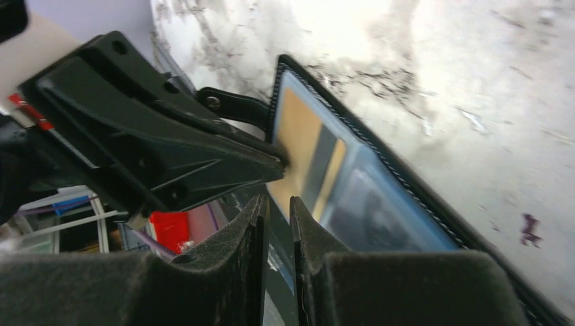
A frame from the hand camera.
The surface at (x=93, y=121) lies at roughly fifteen centimetres from the camera.
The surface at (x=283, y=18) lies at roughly sixteen centimetres from the camera.
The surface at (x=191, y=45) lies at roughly thirty-three centimetres from the camera.
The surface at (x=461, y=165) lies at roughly nine centimetres from the camera.
